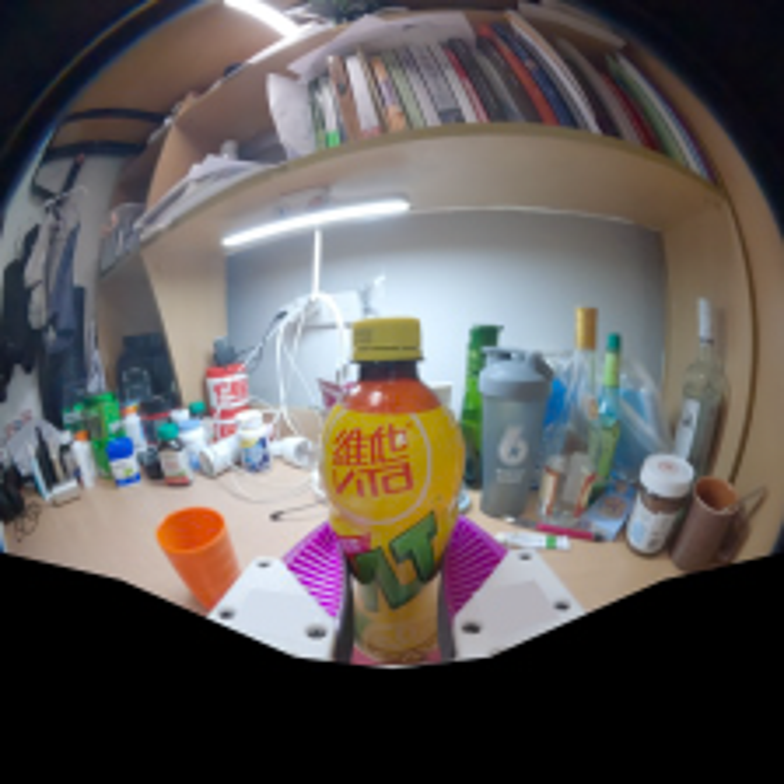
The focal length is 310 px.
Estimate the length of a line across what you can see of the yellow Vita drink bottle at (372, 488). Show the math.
Physical size: about 4.8 cm
Endpoints: (322, 484), (458, 496)
Size in pixels = sqrt((458 - 322)^2 + (496 - 484)^2) = 137 px
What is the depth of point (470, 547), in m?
0.103
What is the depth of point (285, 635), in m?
0.054
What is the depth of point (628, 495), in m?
0.323
